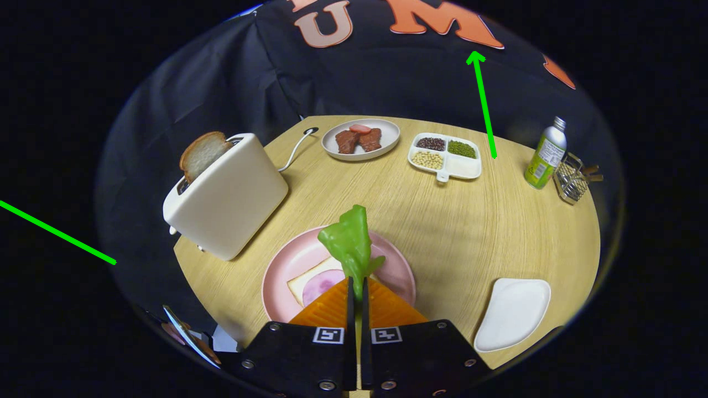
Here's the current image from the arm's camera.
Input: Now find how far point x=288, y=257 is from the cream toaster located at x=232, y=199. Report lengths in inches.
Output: 5.5 in.
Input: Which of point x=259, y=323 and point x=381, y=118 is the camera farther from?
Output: Point x=381, y=118.
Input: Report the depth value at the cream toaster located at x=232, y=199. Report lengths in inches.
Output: 9.4 in.
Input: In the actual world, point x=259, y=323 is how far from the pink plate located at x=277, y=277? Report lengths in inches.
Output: 4.4 in.
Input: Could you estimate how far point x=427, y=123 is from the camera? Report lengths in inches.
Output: 19.1 in.
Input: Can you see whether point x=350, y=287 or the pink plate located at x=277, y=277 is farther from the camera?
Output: The pink plate located at x=277, y=277.
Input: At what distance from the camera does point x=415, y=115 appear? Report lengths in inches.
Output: 23.5 in.
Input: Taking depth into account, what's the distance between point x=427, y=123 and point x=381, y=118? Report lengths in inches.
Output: 6.4 in.
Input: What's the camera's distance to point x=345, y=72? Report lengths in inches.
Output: 22.4 in.
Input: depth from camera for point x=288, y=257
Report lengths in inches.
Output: 9.6 in.
